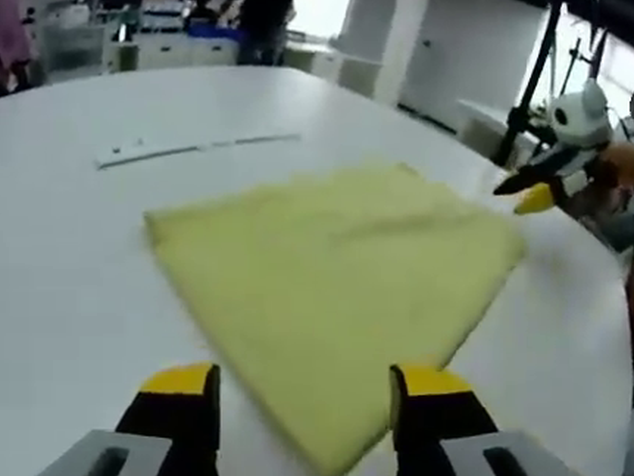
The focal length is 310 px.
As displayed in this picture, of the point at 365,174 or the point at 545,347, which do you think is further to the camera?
the point at 365,174

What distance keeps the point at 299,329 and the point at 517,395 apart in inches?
6.44

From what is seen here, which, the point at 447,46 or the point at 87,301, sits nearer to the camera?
the point at 87,301

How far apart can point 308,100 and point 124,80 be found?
0.450 m

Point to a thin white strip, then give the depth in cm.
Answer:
[196,149], 34.3 cm

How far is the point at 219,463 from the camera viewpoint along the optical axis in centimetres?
11.0

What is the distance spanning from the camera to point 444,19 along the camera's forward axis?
3.882 m

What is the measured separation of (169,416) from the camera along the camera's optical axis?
7.0 cm

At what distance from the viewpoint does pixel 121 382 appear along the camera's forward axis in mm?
125

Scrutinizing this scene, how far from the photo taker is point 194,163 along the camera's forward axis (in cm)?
31.6

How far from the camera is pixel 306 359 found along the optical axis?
0.160 m

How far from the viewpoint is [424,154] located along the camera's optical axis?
522 mm

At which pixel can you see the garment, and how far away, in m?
(328, 281), 0.212 m

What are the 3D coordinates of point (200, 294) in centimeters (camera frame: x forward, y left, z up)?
(18.1, 7.1, -3.5)

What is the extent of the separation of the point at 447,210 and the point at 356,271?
0.177 m

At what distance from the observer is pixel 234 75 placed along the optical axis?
0.736 meters

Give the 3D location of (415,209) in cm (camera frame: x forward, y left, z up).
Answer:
(32.6, -10.7, 3.1)

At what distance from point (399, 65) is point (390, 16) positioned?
79.2cm

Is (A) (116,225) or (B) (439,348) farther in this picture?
(A) (116,225)
